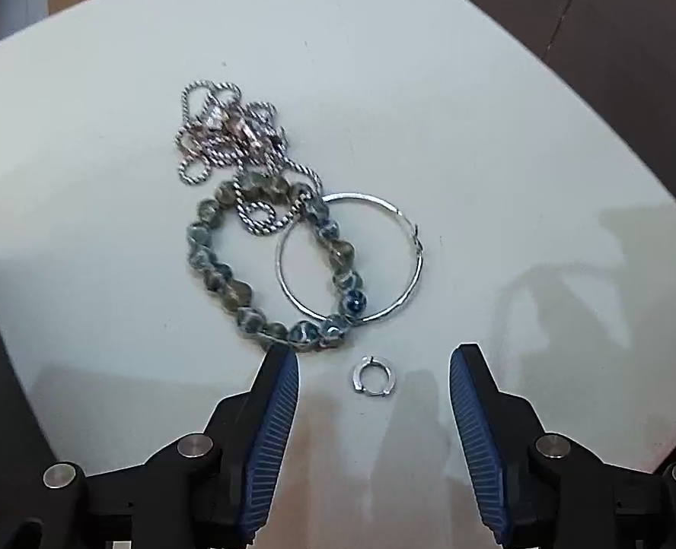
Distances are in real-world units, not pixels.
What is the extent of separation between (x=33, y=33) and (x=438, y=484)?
1.017ft

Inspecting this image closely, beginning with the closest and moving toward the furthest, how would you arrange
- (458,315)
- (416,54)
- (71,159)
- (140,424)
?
(140,424)
(458,315)
(71,159)
(416,54)

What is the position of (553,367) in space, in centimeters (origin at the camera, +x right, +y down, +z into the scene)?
(7.2, 3.3, 14.4)

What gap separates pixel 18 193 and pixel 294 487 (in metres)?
0.16

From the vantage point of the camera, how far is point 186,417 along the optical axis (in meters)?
0.13

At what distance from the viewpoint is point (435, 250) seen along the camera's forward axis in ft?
0.54

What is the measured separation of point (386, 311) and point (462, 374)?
51mm

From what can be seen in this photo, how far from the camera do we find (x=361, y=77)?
0.20 m

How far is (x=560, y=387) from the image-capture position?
0.14 metres

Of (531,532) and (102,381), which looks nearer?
(531,532)

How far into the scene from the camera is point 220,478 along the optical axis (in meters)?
0.07

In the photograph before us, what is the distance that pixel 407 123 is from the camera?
0.19 metres

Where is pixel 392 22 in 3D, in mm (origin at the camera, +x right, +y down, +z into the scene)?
(27, -132, 219)

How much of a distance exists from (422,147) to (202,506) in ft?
0.52

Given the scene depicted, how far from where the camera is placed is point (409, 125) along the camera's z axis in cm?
18.9

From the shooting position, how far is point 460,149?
0.18 meters

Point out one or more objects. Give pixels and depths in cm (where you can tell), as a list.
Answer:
- white table (444, 103): 19.5 cm
- grey-green bead bracelet (240, 290)
- large silver hoop (419, 250)
- silver chain (223, 141)
- small silver ring (371, 378)

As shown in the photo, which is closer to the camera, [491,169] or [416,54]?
[491,169]
